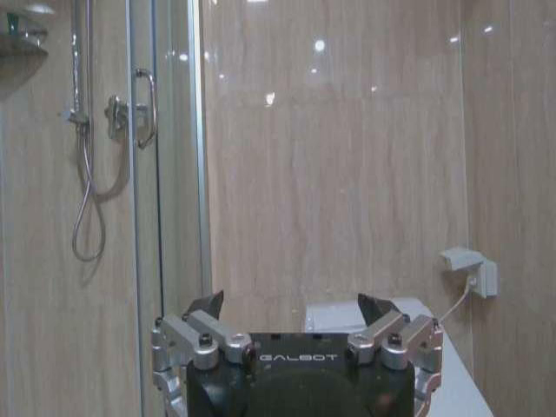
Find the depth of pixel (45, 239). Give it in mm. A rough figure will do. Approx. 1183 millimetres.
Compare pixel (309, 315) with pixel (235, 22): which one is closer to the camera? Pixel (309, 315).
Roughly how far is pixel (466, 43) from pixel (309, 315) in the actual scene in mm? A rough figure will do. Approx. 1005 millimetres.
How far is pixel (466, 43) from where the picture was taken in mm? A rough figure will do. Approx. 1114 millimetres.
